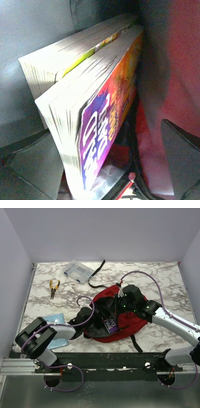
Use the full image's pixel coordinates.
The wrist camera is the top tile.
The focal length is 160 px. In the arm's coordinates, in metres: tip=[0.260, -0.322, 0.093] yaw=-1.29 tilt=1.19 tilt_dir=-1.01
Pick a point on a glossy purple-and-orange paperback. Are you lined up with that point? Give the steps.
Glossy purple-and-orange paperback: pixel (110, 100)
Going straight down, the gripper lands at: (109, 120)
Error right in the picture: about -0.003 m
Error up in the picture: about 0.026 m
Picture right, in the arm's axes = (cos(yaw), sin(yaw)) = (cos(-1.29), sin(-1.29)) = (0.277, -0.961)
Picture up, in the arm's axes = (-sin(yaw), cos(yaw)) = (0.961, 0.277)
Move = error right * picture right + error up * picture up = -0.003 * (0.277, -0.961) + 0.026 * (0.961, 0.277) = (0.024, 0.010) m
Target = tip + move = (0.260, -0.322) + (0.024, 0.010) = (0.284, -0.312) m
Distance to move = sqrt(0.024^2 + 0.010^2) = 0.026 m
Lined up (within 0.02 m)? 0.026 >= 0.02, so no
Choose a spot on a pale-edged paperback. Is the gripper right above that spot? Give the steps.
Pale-edged paperback: pixel (63, 62)
Going straight down, the gripper lands at: (109, 120)
Error right in the picture: about -0.017 m
Error up in the picture: about 0.059 m
Picture right, in the arm's axes = (cos(yaw), sin(yaw)) = (cos(-1.29), sin(-1.29)) = (0.277, -0.961)
Picture up, in the arm's axes = (-sin(yaw), cos(yaw)) = (0.961, 0.277)
Move = error right * picture right + error up * picture up = -0.017 * (0.277, -0.961) + 0.059 * (0.961, 0.277) = (0.052, 0.033) m
Target = tip + move = (0.260, -0.322) + (0.052, 0.033) = (0.312, -0.289) m
Distance to move = sqrt(0.052^2 + 0.033^2) = 0.062 m
Lined up (within 0.02 m)? 0.062 >= 0.02, so no
